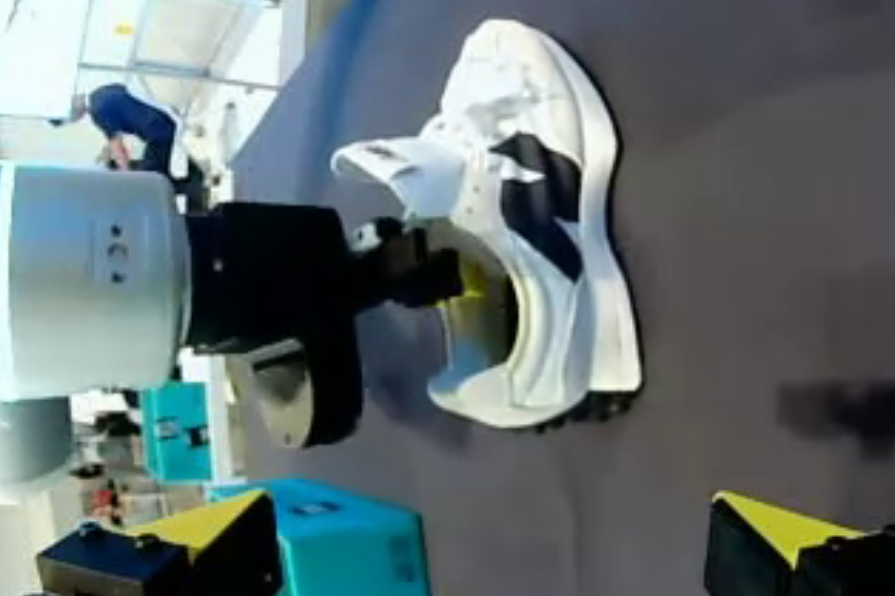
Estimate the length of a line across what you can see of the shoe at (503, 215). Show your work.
Real size ≈ 21.5 cm
Edge pixels: (448, 85), (582, 402)
Apparent size = √((582 − 448)² + (402 − 85)²) = 344 px
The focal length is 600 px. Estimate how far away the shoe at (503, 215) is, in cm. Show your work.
Depth = focal length × real size / apparent size = 600 × 21.5 / 344 = 37.5 cm
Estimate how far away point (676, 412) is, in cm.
34.3
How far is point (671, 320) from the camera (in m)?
0.350
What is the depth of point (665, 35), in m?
0.356
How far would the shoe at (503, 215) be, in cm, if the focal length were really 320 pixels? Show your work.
Depth = focal length × real size / apparent size = 320 × 21.5 / 344 = 20.0 cm
